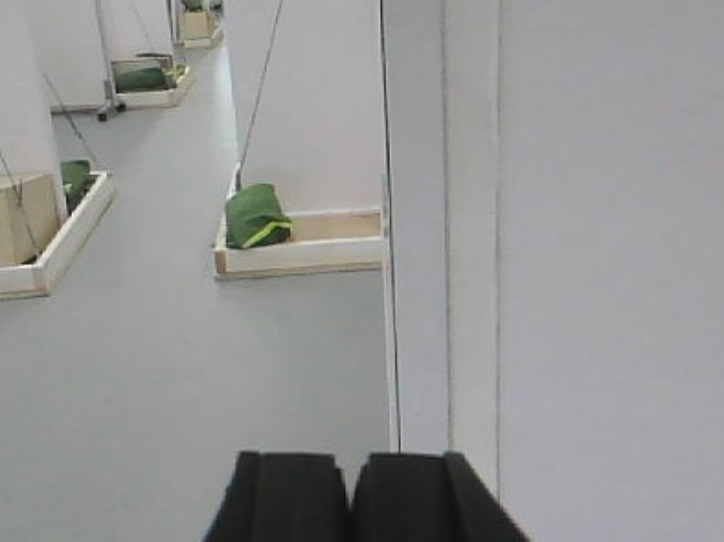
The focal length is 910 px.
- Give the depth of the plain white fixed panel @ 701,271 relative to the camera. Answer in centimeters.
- Around 53.7 cm.
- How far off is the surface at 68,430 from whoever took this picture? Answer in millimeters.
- Around 1966 mm.
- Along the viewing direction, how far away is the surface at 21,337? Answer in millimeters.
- Around 2446 mm.
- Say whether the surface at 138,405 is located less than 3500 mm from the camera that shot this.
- Yep.
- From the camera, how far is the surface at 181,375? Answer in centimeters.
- Around 219.1 cm.
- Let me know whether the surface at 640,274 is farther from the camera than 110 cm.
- Nope.
